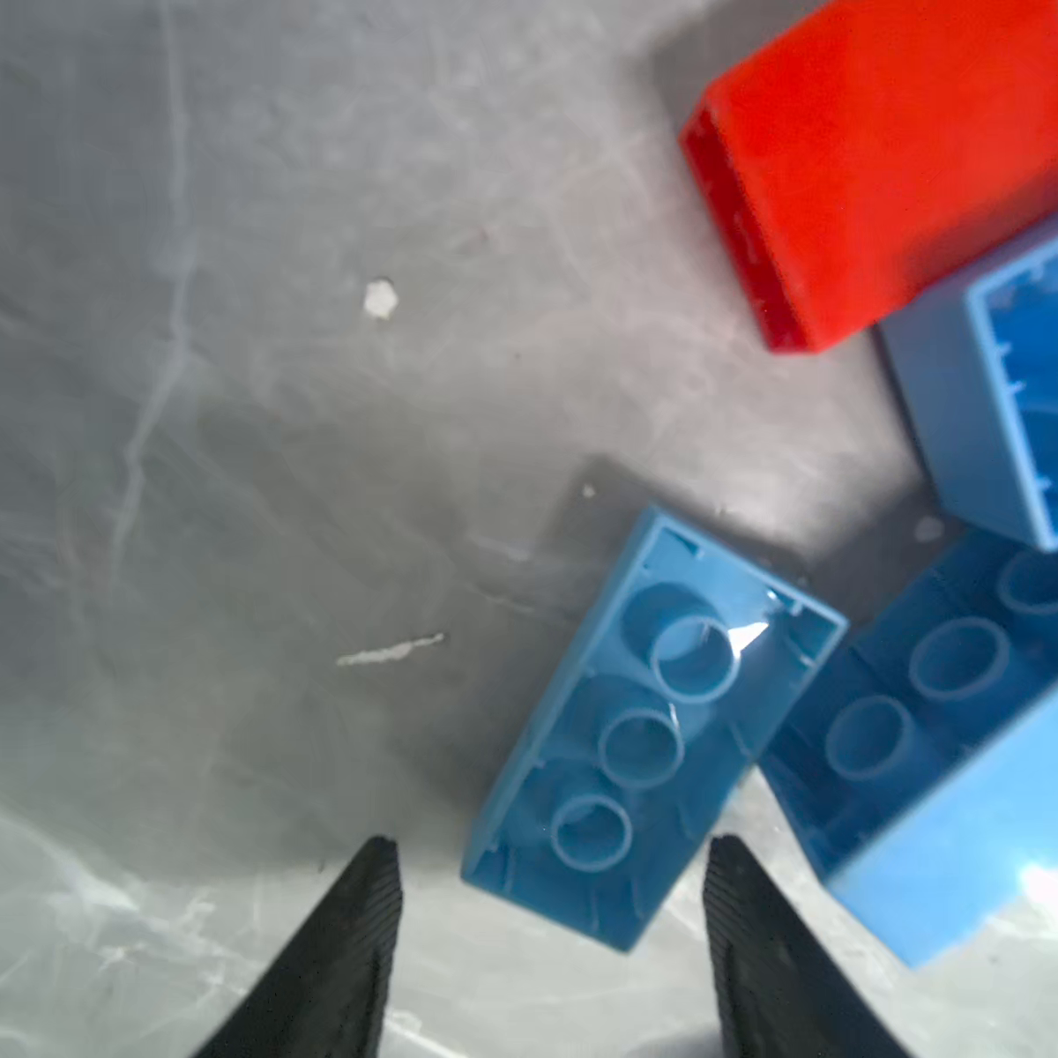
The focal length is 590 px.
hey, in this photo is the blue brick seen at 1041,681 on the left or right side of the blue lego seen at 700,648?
right
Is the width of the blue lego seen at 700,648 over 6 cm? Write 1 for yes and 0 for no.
0
